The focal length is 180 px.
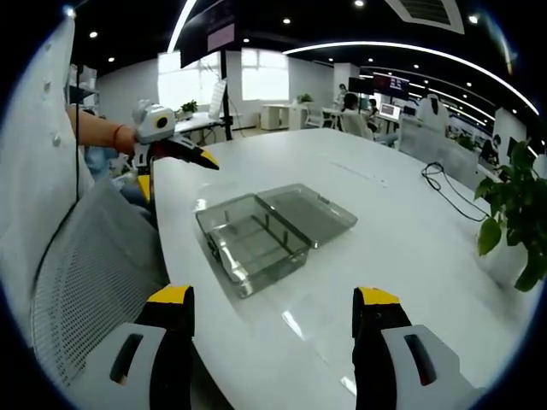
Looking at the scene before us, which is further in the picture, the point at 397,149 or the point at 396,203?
the point at 397,149

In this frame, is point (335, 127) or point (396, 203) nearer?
point (396, 203)

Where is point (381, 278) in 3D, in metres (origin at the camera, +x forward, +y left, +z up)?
(0.225, -0.163, -0.106)

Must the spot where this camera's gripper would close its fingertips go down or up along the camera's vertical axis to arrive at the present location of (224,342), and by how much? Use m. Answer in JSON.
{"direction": "down", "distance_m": 0.091}

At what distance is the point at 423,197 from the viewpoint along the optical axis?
0.422m

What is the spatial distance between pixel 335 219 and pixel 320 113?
3.725 m

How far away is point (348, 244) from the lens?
0.949ft

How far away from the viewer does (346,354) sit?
14.3cm

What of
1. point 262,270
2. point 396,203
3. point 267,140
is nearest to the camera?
point 262,270

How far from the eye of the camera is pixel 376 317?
0.060 metres

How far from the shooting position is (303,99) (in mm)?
3816

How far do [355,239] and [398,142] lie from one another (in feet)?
5.669

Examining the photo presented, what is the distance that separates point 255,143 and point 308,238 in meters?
0.707

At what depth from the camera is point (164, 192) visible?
0.444 metres

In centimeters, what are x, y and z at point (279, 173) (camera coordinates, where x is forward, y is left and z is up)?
(52.3, -1.7, 10.4)

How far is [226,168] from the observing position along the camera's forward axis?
563 mm

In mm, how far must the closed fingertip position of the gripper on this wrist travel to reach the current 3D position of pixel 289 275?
123

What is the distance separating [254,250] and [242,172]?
0.314 m

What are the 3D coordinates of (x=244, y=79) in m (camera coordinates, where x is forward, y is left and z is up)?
(4.226, 0.848, 3.754)

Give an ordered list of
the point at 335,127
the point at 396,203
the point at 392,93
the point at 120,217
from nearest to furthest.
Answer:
the point at 120,217
the point at 396,203
the point at 392,93
the point at 335,127

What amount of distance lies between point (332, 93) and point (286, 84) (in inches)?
78.56

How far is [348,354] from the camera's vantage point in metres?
0.141

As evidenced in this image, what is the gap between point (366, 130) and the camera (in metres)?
1.802

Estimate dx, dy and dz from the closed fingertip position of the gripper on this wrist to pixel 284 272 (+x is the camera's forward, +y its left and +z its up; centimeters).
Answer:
(10.4, -0.9, -2.2)

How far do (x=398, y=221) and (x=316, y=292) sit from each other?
10.37 inches

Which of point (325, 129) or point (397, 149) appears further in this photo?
point (397, 149)

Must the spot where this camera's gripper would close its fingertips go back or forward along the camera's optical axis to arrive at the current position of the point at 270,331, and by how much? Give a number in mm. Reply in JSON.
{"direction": "forward", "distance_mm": 50}
